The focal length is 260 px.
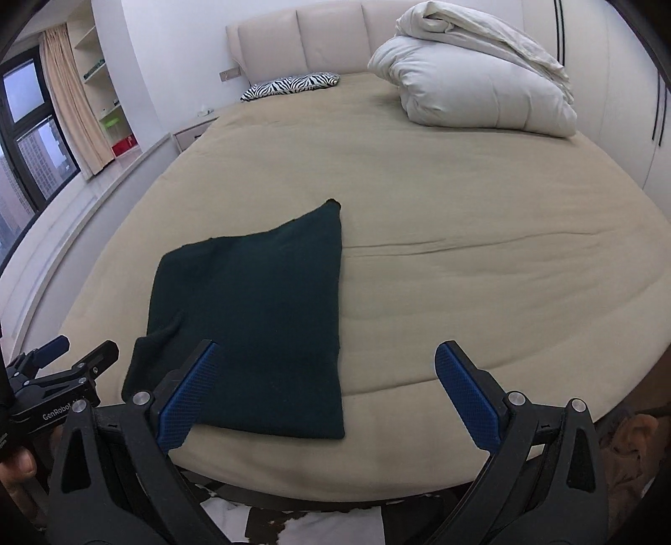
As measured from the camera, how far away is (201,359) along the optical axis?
0.10 meters

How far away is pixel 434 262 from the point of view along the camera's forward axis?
0.30m

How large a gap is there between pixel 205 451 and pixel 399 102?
109.2cm

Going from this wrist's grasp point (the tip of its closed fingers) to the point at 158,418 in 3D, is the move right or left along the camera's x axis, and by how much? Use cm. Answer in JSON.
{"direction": "left", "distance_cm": 5.5}

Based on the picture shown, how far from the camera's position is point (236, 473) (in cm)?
17.7

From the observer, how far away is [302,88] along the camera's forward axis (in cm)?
125.6

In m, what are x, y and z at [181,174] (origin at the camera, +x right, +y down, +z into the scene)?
(-0.467, -0.308, 0.686)

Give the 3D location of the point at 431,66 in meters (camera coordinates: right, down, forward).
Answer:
(0.265, -0.534, 0.480)

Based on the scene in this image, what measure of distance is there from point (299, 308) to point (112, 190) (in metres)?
1.66

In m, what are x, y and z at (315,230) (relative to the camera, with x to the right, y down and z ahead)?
(-0.020, -0.056, 0.353)

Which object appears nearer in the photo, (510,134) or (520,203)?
(520,203)

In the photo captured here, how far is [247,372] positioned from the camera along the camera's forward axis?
235 mm

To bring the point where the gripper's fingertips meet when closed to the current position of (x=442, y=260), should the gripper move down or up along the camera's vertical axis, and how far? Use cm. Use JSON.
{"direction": "up", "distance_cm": 5.0}

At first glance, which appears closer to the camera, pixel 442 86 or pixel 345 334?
pixel 345 334

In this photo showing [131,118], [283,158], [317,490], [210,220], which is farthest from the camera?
[131,118]

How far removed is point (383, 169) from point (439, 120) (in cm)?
29.7

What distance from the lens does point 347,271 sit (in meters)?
0.31

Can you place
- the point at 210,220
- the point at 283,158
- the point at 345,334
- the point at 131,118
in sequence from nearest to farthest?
1. the point at 345,334
2. the point at 210,220
3. the point at 283,158
4. the point at 131,118

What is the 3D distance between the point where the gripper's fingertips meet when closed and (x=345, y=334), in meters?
0.13

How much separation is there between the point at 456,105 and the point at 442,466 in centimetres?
72.4

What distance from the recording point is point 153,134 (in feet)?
4.77

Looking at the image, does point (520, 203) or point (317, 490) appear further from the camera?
point (520, 203)

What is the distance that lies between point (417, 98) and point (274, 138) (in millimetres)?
430

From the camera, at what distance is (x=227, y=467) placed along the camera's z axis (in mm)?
182

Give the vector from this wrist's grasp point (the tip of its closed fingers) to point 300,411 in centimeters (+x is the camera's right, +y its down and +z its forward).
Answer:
(-2.7, 8.8, 7.6)

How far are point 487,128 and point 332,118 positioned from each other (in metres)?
0.49

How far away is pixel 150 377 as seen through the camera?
0.747 ft
